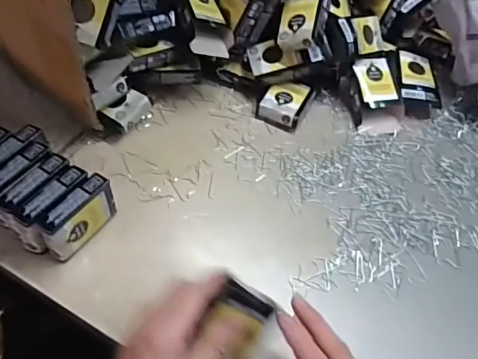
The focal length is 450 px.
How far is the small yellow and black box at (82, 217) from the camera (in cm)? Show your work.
Opposite edges: (45, 245), (111, 188)
Real size ≈ 8.2 cm
Apparent size = √((111 - 45)² + (245 - 188)²) = 87 px
Depth = focal length × real size / apparent size = 450 × 8.2 / 87 = 42.4 cm
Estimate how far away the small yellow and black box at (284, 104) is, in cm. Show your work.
Opposite edges: (302, 84), (281, 129)
Real size ≈ 6.3 cm
Apparent size = √((302 - 281)² + (129 - 84)²) = 50 px
Depth = focal length × real size / apparent size = 450 × 6.3 / 50 = 56.7 cm
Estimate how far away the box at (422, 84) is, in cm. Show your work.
Opposite edges: (405, 50), (422, 119)
Real size ≈ 9.6 cm
Apparent size = √((422 - 405)² + (119 - 50)²) = 71 px
Depth = focal length × real size / apparent size = 450 × 9.6 / 71 = 60.8 cm
